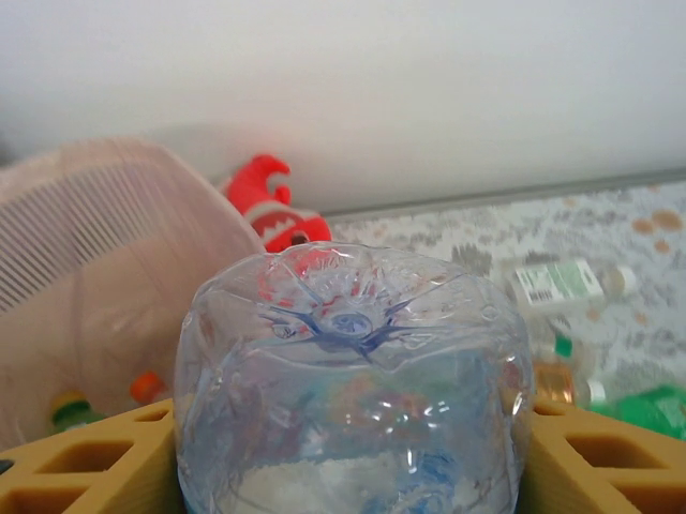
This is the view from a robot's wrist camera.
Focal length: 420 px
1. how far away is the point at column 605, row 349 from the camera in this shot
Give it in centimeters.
Estimated at 50.4cm.
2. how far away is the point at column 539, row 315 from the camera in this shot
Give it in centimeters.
About 50.2cm.
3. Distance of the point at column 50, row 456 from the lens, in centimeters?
It's roughly 6.6cm from the lens.
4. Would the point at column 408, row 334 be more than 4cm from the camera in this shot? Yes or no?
Yes
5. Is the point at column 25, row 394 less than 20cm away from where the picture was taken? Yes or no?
No
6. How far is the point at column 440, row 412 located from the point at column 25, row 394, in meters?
The distance is about 0.430m.
